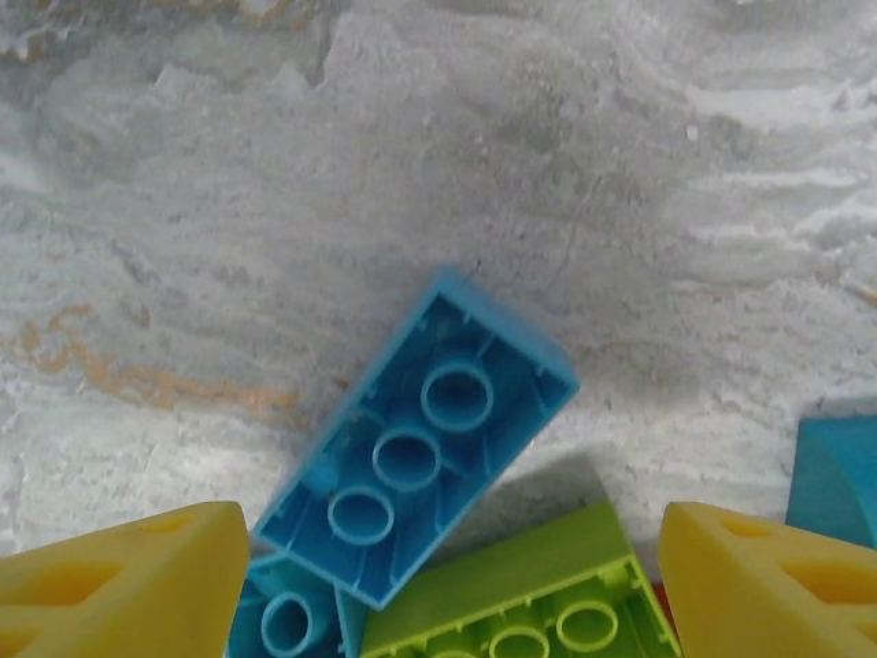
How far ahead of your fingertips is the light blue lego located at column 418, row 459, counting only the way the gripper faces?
15 mm
